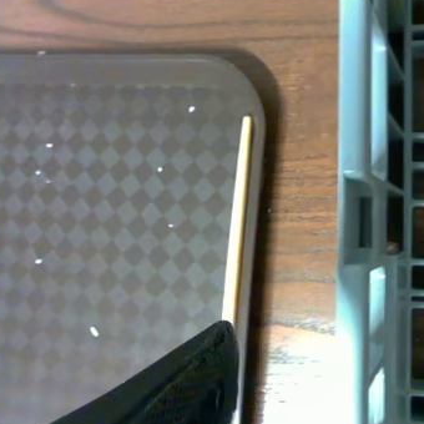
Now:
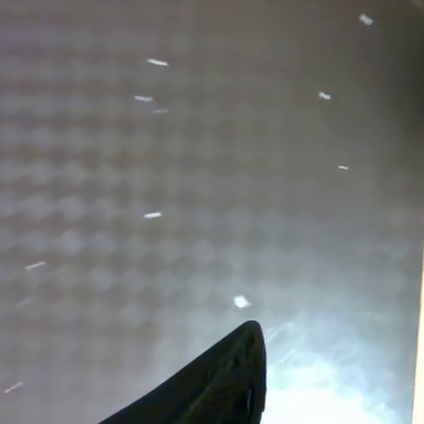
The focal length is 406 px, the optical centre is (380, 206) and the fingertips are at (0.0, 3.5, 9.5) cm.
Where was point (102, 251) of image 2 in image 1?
[3, 289]
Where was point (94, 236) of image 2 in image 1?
out of view
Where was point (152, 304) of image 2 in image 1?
[33, 332]
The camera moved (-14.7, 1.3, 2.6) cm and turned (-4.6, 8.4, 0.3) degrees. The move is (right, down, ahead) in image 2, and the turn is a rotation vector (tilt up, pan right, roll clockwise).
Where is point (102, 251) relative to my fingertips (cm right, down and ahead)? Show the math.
In image 1: (3, 289)
Lens distortion: small
Corrected for the turn = (3, 289) rotated by (4.6, -8.4, -0.3) degrees = (-119, 269)
Shift in x = -119 - 102 = -221 px
Pixels from centre = -119 - 380 = -499 px
Depth = (focal length * move right - pixels from centre * move ahead) / shift = (406 * (-14.7) - (-499) * 2.6) / (-221) = (-5968.2 - (-1297.4)) / (-221) = -4670.8 / (-221) = 21.1 cm
Right of the camera: about -14.6 cm
Down from the camera: about 2.4 cm
From the fingertips = (right, down, depth) - fingertips = (-14.6, 2.4, 21.1) - (0.0, 3.5, 9.5) = (-14.6, -1.1, 11.6) cm
Would the fingertips close on that exact spot? no
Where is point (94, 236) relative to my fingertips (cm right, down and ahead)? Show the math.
In image 1: out of view, so can't triangulate
Estimated depth: about 20.8 cm
Right of the camera: about -14.8 cm
Down from the camera: about 1.6 cm
From the fingertips = (right, down, depth) - fingertips = (-14.8, 1.6, 20.8) - (0.0, 3.5, 9.5) = (-14.8, -1.9, 11.3) cm
Would the fingertips close on that exact spot? no
